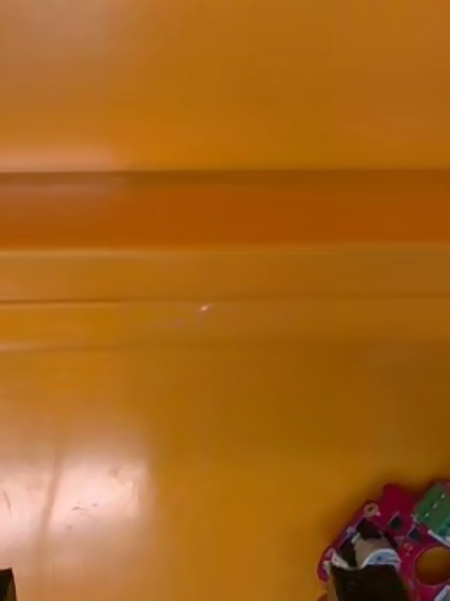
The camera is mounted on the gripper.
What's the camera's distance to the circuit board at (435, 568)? That's 305 mm.
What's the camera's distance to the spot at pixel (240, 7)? That's 215 mm.
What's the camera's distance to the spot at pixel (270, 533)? That's 297 mm.
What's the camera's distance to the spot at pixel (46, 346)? That's 186 mm.
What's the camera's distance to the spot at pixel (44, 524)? That's 287 mm.
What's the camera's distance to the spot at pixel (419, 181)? That's 237 mm.
